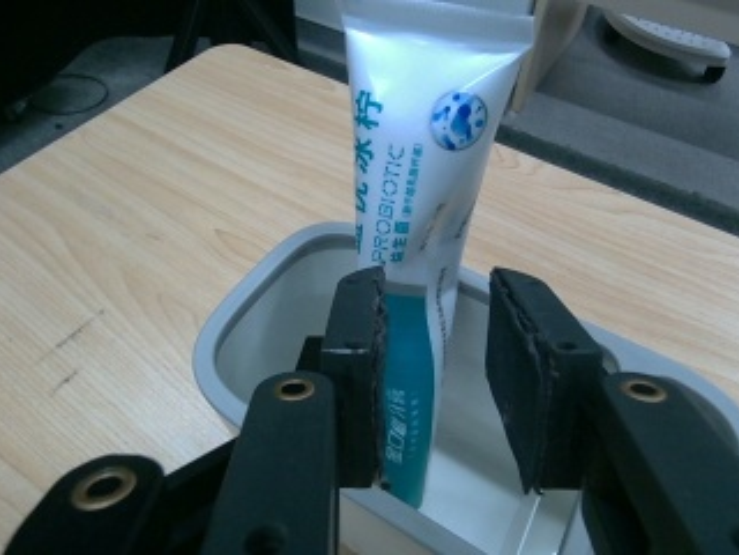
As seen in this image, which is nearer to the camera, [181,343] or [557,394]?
[557,394]

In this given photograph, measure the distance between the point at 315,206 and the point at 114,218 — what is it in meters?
0.13

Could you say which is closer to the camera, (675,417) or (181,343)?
(675,417)

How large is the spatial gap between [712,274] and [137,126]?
419mm

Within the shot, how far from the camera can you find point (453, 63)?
0.10 m

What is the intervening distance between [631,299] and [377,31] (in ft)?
0.83

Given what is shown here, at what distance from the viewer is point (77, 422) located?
24.8 centimetres

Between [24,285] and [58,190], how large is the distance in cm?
8.1

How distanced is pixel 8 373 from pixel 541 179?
1.124 feet

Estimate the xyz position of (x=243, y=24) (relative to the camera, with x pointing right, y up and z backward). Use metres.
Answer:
(-0.325, 0.657, -1.313)

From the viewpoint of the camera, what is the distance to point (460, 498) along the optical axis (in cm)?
22.5

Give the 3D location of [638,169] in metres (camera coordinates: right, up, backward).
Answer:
(0.690, 0.276, -1.248)

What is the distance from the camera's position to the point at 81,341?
0.908 ft

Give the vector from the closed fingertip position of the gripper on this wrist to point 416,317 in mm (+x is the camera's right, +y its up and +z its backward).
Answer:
(-2, -4, -16)

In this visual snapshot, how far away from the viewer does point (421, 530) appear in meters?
0.11

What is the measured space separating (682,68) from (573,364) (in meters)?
1.87

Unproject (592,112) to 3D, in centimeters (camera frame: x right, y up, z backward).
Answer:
(63.6, 47.1, -139.4)

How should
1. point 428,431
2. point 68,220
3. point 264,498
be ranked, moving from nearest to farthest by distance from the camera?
point 264,498 → point 428,431 → point 68,220

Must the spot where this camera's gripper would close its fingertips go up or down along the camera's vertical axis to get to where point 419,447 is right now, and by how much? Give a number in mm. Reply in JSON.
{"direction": "down", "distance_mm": 48}

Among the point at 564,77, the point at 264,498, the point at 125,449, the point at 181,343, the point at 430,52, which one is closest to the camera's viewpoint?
the point at 264,498

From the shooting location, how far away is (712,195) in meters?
1.19

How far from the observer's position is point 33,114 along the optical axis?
4.656ft

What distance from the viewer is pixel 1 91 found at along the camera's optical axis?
128.2 cm

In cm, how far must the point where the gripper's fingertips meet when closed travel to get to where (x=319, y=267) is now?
7.8

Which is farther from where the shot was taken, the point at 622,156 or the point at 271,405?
the point at 622,156

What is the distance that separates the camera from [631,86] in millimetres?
1470

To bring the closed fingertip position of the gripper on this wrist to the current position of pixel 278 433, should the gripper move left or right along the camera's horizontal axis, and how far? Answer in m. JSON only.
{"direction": "left", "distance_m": 0.025}
